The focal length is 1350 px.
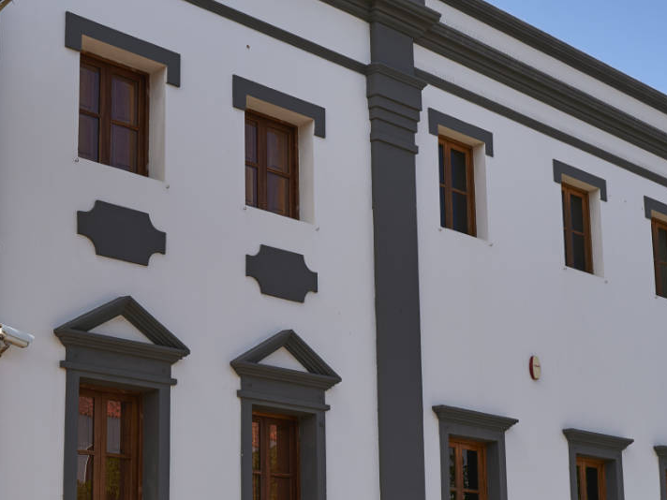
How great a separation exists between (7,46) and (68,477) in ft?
13.0

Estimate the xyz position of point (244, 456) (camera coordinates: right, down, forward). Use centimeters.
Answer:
(-89, 206, 1327)

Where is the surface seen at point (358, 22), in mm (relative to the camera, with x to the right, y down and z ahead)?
(276, -2650, 16190)

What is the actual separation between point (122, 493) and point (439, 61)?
742 cm

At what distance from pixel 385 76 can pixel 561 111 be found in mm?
3792

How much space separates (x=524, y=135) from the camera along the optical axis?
18.2m

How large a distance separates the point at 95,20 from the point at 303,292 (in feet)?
11.7

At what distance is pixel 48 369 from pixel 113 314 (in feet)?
2.86

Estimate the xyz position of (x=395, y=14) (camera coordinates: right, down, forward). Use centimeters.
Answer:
(73, -279, 1649)

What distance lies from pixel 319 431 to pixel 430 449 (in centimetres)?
186

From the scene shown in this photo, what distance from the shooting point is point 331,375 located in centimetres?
1430

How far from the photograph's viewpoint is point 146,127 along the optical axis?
13.7 m

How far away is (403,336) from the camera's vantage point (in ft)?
50.3

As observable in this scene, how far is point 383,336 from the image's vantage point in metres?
15.1

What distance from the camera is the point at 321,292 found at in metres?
14.7

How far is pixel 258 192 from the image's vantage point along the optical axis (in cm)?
1468

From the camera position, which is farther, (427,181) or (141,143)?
(427,181)

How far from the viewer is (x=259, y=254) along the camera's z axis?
14.1 m

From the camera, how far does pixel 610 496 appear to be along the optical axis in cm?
1795

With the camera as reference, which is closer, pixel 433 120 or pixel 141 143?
pixel 141 143
